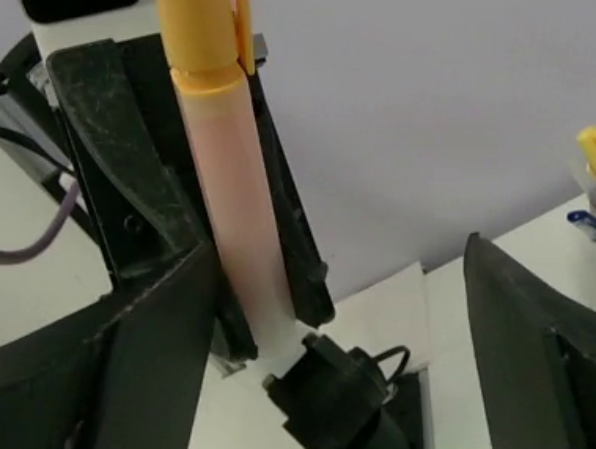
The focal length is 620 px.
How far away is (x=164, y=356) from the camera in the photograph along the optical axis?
0.375 ft

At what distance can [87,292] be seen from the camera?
0.916 meters

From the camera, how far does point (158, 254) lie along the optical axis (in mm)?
211

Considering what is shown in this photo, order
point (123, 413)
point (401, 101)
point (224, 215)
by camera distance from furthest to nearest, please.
point (401, 101) > point (224, 215) > point (123, 413)

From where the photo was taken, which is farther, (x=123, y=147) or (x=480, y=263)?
(x=123, y=147)

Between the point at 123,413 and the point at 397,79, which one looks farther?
the point at 397,79

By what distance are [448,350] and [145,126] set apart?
518 millimetres

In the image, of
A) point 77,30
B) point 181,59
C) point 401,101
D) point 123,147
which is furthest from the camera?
point 401,101

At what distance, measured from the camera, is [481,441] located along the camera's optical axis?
54.3 cm

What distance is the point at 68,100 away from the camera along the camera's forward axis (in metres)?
0.201

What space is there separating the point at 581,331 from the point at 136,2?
20.4 cm

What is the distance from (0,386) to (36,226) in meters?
0.832

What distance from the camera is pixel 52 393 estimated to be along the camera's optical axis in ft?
0.252

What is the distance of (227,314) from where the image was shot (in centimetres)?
15.3

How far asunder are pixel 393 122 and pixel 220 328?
58.7cm

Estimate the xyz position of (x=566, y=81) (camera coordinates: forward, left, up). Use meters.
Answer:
(0.655, -0.299, 0.158)

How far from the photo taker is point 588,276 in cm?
59.1

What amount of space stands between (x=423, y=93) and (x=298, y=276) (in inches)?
22.45

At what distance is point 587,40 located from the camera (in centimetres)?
62.9

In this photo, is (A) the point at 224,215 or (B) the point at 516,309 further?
(A) the point at 224,215

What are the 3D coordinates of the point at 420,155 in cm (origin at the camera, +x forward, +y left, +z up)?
(72.6, -14.6, 8.2)

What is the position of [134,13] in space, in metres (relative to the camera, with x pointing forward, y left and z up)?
(0.232, 0.061, 0.078)
